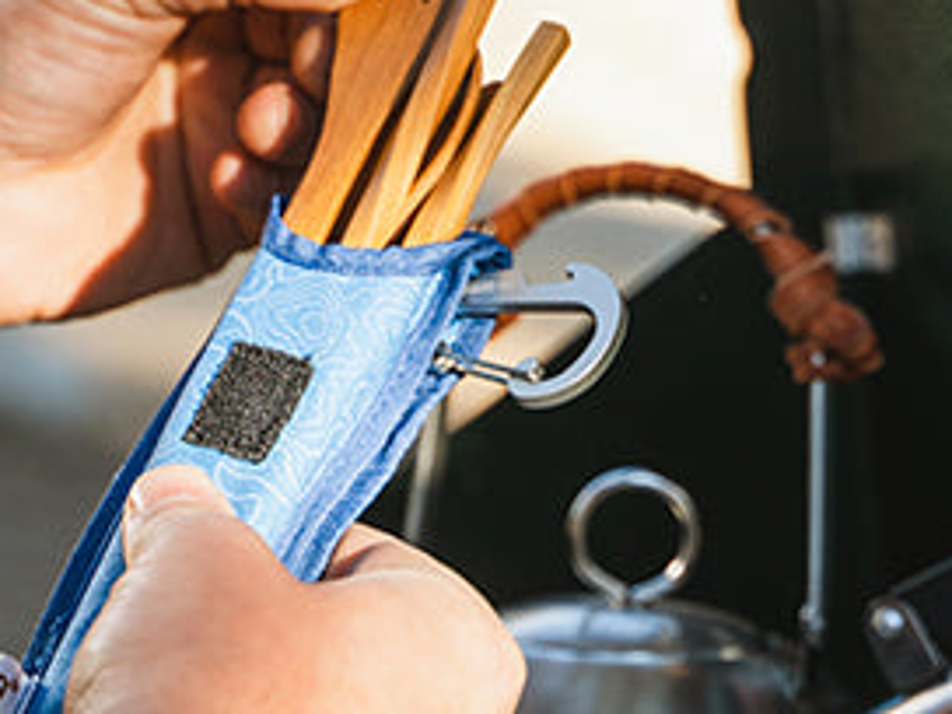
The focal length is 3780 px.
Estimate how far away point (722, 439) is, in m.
1.153
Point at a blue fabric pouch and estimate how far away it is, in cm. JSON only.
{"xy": [267, 432], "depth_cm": 87.0}
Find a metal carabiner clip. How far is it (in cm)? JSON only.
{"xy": [547, 302], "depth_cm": 89.5}
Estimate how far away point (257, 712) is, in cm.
74.9
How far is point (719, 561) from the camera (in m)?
1.165
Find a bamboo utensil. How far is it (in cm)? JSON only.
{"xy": [418, 89], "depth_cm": 90.8}
